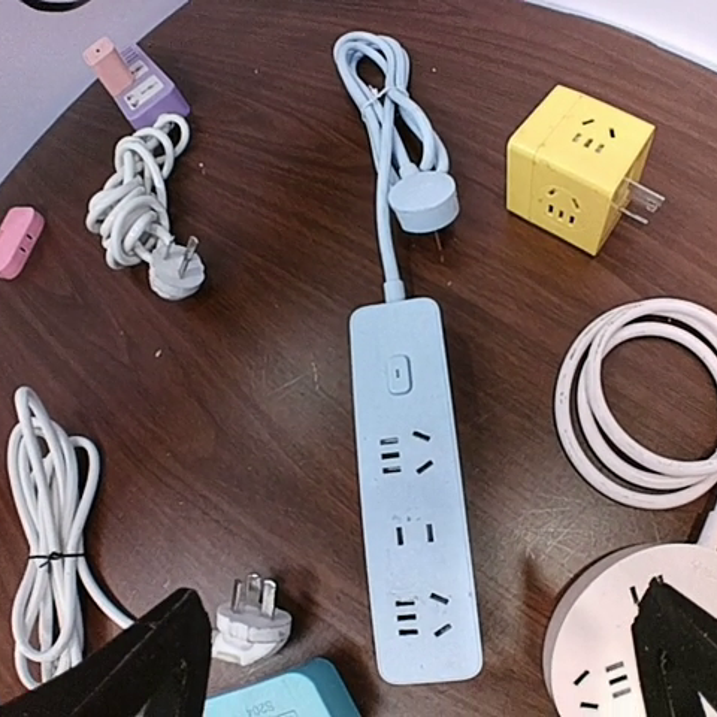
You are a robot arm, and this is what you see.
Seen from the camera, would moving rightward make the gripper's sideways miss of the white plug worse?
Answer: Yes.
Dragging both straight at the camera, does the purple strip at column 154, row 91 reach it before the white plug?
Answer: No.
Suppose a radar at the camera lens pinged once. Would the echo off the purple strip at column 154, row 91 arrive after the echo off the teal strip at column 281, row 690?
Answer: Yes.
A person stands opposite the camera, facing it. Is 'reach right from the purple strip at column 154, row 91' the right advice for getting the teal strip at column 281, row 690?
Answer: No.
From which side should air be blown at the purple strip at column 154, row 91 to move it away from the photo's middle, left or right?
Answer: Right.
Suppose the white plug gets towed away from the light-blue power strip at column 411, row 477. Which side of the white plug is at the back, right or left?
Answer: Right.
